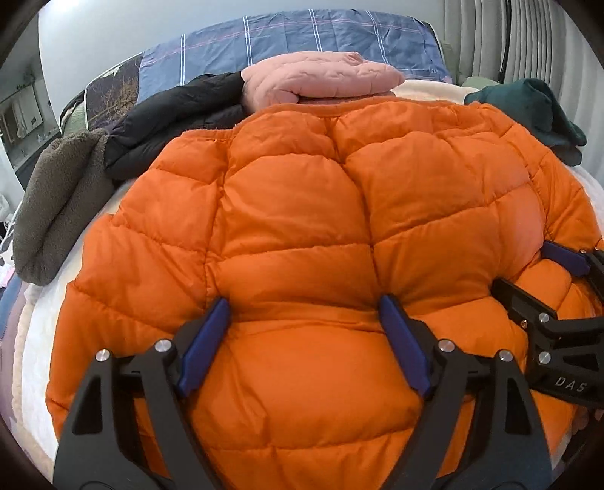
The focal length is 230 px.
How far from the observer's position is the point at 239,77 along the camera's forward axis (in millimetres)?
283

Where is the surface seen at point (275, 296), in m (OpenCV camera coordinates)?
(-0.012, 0.021, 0.099)

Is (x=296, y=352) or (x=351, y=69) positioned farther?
(x=351, y=69)

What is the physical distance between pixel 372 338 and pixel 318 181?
0.257 ft

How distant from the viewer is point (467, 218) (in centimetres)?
9.9

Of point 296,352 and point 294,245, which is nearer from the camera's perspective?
point 296,352

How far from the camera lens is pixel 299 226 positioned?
10.7 cm

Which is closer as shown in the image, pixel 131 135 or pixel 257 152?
pixel 257 152

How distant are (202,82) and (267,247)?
32.2cm

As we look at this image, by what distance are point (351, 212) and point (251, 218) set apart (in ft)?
0.160

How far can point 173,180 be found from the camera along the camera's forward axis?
0.417 feet

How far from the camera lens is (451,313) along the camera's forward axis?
0.313 ft

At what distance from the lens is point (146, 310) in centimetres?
8.8

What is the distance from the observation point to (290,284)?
0.100 metres

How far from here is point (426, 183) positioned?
0.346ft

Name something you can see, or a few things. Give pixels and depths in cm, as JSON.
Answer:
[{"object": "orange puffer jacket", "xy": [302, 211], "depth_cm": 10.9}]

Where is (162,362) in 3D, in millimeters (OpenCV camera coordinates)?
(-46, 38, 61)

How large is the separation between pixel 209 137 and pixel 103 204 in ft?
0.814
